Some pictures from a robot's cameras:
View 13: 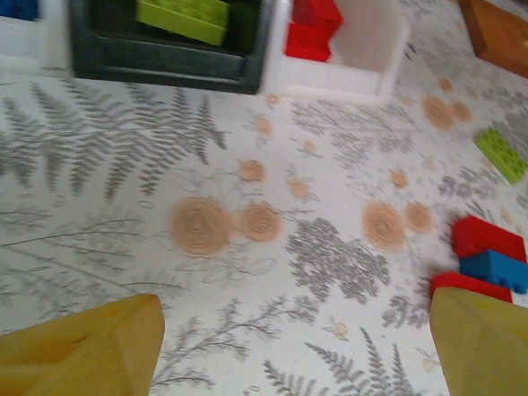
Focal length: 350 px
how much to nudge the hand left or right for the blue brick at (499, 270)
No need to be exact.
0.16 meters right

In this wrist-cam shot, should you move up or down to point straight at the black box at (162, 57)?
up

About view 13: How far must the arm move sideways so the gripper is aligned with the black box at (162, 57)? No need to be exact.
0.08 meters left

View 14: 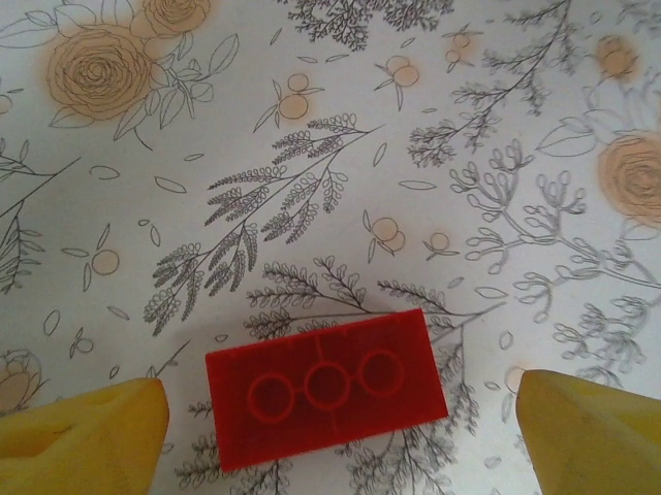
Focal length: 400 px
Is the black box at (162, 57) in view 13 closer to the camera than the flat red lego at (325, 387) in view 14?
nope

